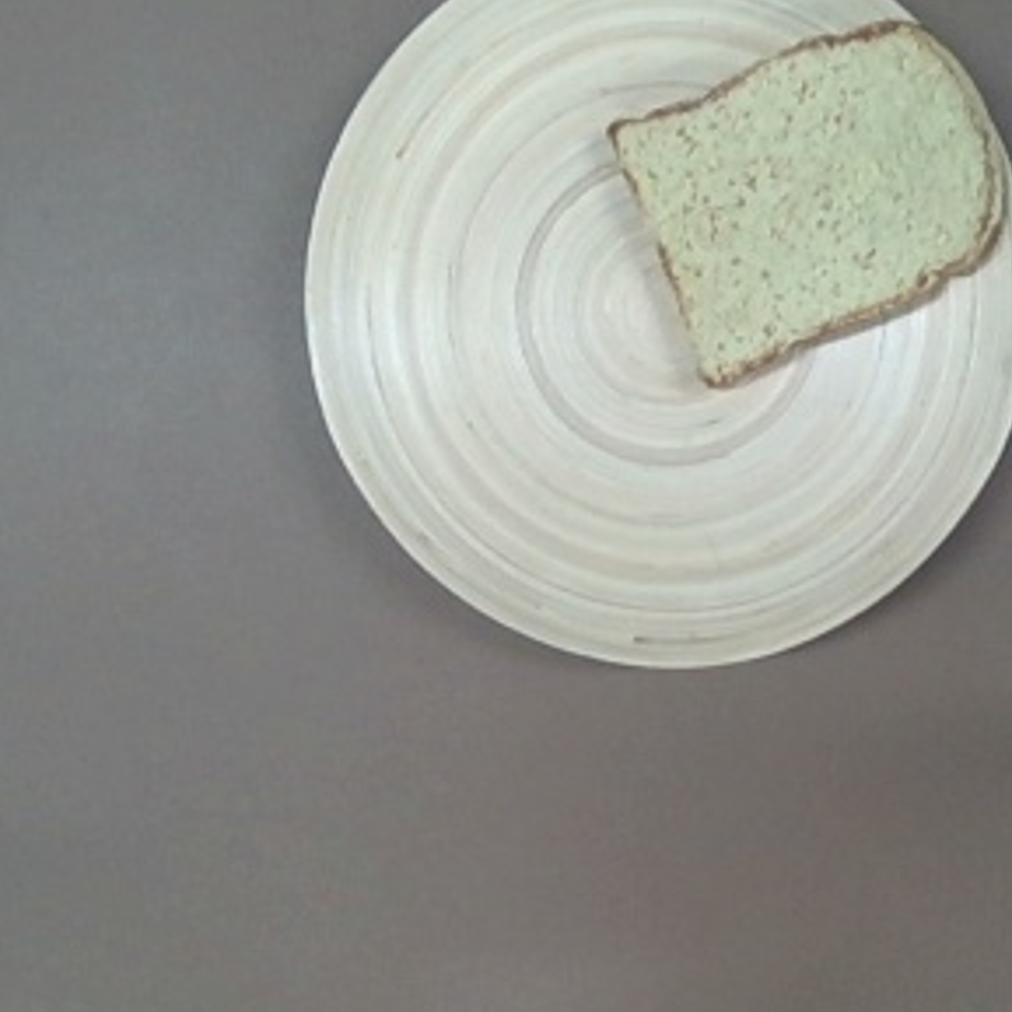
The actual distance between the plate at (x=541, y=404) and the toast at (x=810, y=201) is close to 14.5 cm.
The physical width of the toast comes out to 14.3 cm.
